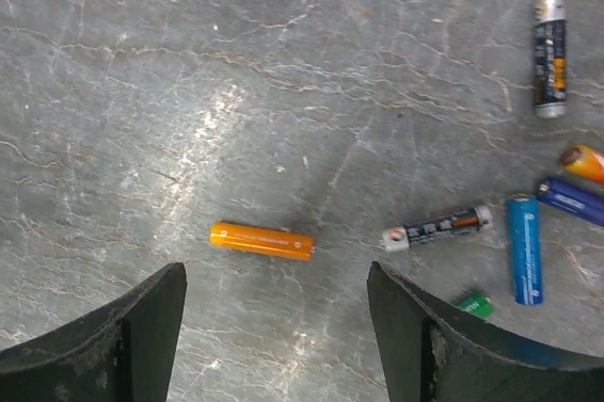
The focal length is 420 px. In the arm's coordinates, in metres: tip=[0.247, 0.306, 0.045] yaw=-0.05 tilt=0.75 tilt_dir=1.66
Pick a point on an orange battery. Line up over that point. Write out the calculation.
Orange battery: pixel (251, 239)
Where the gripper would land: (282, 257)
Gap right in the image ≈ -0.013 m
Gap up in the image ≈ 0.007 m
Image right, in the arm's axes = (cos(yaw), sin(yaw)) = (cos(-0.05), sin(-0.05)) = (0.999, -0.050)
Image up, in the arm's axes = (-sin(yaw), cos(yaw)) = (0.050, 0.999)
Move = gap right × image right + gap up × image up = -0.013 × (0.999, -0.050) + 0.007 × (0.050, 0.999) = (-0.013, 0.008) m
Target = tip + move = (0.247, 0.306) + (-0.013, 0.008) = (0.234, 0.314) m
Length of the move = √((-0.013)² + 0.008²) = 0.015 m
Lined up before moving (within 0.02 m)? 0.015 < 0.02, so yes
